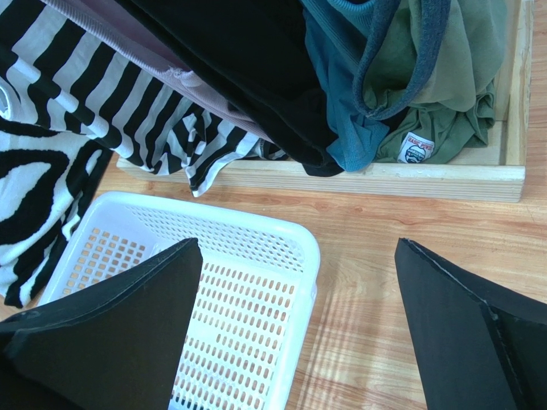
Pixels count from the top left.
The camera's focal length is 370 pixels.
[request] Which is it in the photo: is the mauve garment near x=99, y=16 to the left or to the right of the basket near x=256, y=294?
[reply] Left
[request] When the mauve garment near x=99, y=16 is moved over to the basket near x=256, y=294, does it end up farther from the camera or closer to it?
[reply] Farther
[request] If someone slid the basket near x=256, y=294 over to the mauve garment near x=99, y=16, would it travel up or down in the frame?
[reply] Up
